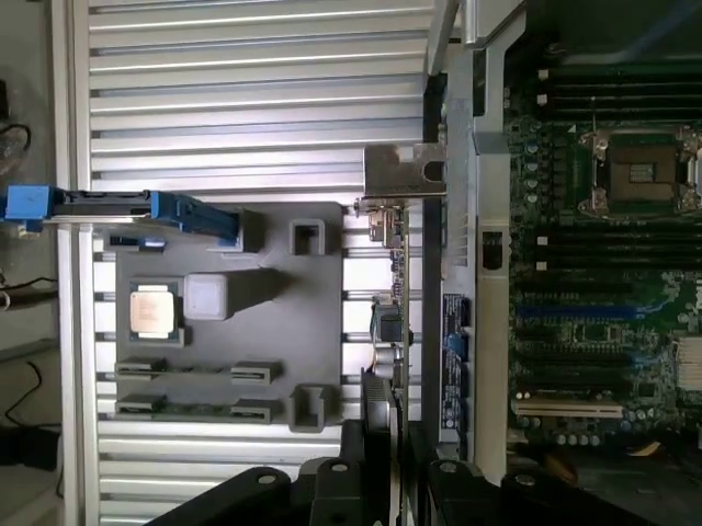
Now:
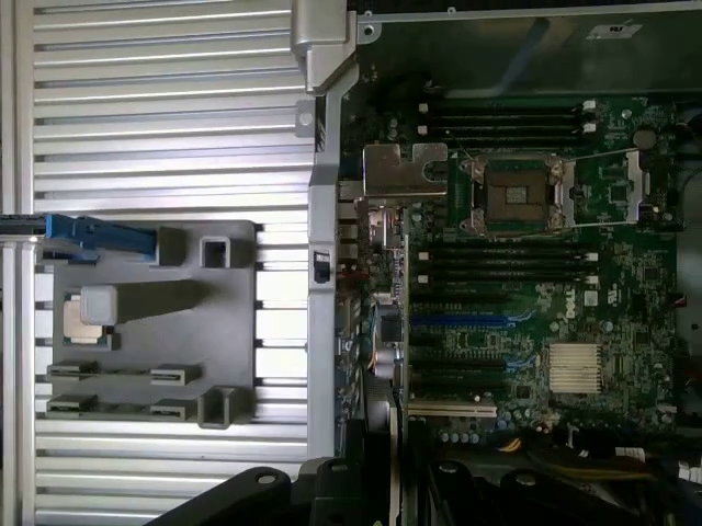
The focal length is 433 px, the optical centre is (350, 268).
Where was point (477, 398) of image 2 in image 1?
[598, 396]
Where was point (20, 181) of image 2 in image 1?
[75, 159]
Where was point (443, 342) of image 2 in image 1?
[558, 335]
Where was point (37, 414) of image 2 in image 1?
[100, 415]
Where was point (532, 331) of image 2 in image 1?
[657, 323]
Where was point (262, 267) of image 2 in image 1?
[347, 254]
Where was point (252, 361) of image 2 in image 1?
[340, 357]
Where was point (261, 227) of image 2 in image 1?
[346, 209]
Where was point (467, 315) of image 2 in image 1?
[585, 305]
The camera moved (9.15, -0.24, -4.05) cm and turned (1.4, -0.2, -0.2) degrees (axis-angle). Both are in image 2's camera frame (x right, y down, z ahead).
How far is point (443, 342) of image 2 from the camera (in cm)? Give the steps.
In image 1: (558, 335)
Lens distortion: small
With the camera's turn undone = (558, 335) rotated by (-1.4, 0.2, 0.2) degrees = (560, 347)
Shift in x = 560 - 443 = 117 px
Pixels from centre = 560 - 350 = 210 px
Depth = (focal length × move right - pixels from centre × move ahead) / shift = (433 × 9.15 - 210 × (-4.05)) / 117 = (3961.95 - (-850.5)) / 117 = 4812.45 / 117 = 41.1 cm
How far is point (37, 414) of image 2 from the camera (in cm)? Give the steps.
In image 1: (100, 415)
Lens distortion: small
With the camera's turn undone = (100, 415) rotated by (-1.4, 0.2, 0.2) degrees = (99, 426)
Shift in x = 99 - 37 = 62 px
Pixels from centre = 99 - 350 = -251 px
Depth = (focal length × move right - pixels from centre × move ahead) / shift = (433 × 9.15 - (-251) × (-4.05)) / 62 = (3961.95 - 1016.55) / 62 = 2945.4 / 62 = 47.5 cm
